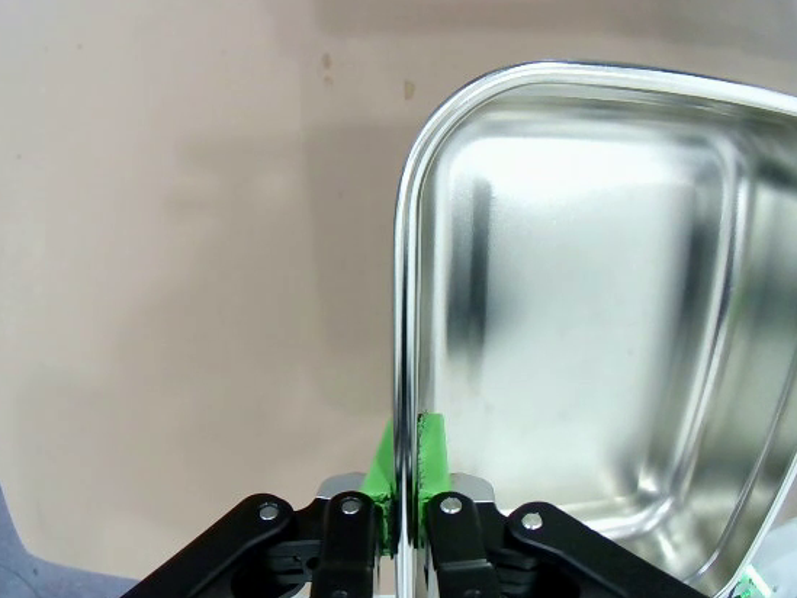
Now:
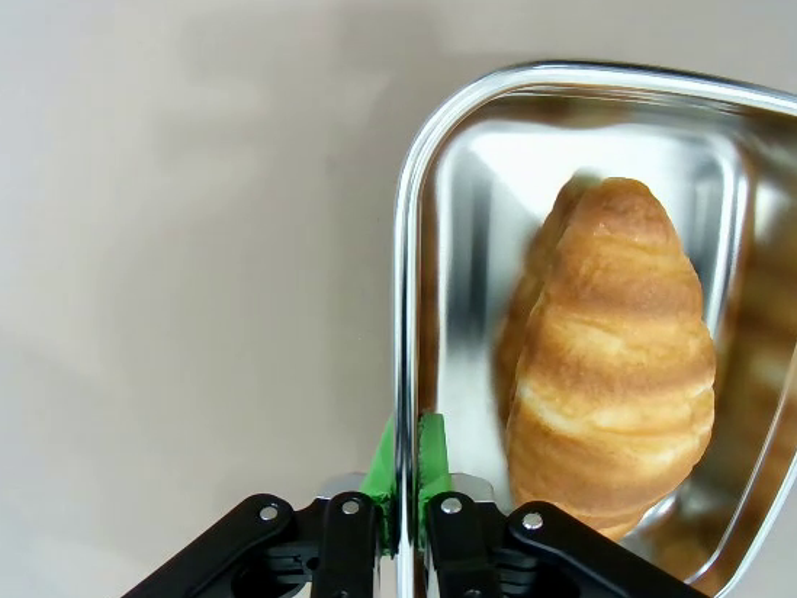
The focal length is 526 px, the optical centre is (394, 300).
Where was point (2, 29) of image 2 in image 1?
[154, 126]
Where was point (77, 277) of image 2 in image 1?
[202, 259]
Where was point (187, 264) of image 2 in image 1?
[267, 246]
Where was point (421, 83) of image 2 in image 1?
[374, 153]
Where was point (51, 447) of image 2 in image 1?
[166, 375]
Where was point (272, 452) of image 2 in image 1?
[310, 350]
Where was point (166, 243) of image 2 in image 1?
[256, 236]
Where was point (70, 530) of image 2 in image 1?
[166, 445]
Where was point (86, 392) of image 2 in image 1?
[199, 329]
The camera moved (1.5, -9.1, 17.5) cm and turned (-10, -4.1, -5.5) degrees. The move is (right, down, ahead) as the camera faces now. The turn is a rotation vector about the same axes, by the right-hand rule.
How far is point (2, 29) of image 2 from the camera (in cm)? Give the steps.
In image 1: (154, 126)
Lens distortion: too large to triangulate
Estimated depth ≈ 13.4 cm
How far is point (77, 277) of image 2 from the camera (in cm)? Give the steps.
In image 1: (202, 259)
Lens distortion: too large to triangulate
Estimated depth ≈ 16.9 cm
